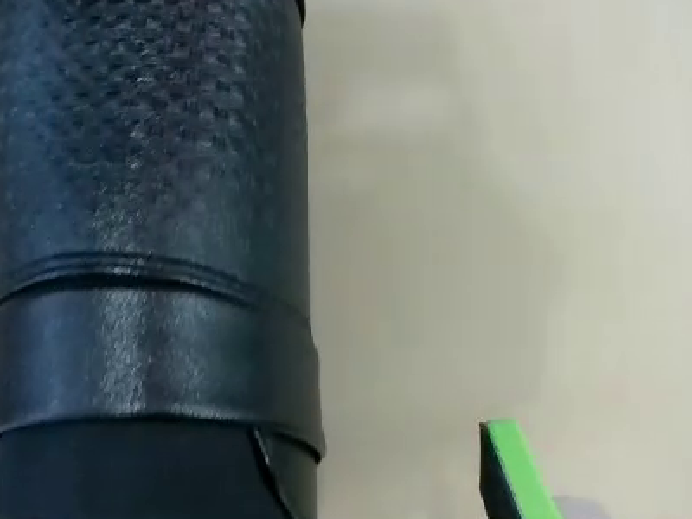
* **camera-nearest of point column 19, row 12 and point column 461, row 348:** Point column 19, row 12.
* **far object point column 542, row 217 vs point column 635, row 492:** Point column 635, row 492.
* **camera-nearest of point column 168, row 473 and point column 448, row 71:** Point column 168, row 473.
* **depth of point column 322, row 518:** 20.7 cm.
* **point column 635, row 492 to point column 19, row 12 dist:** 25.9 cm.
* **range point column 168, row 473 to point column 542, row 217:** 13.8 cm.
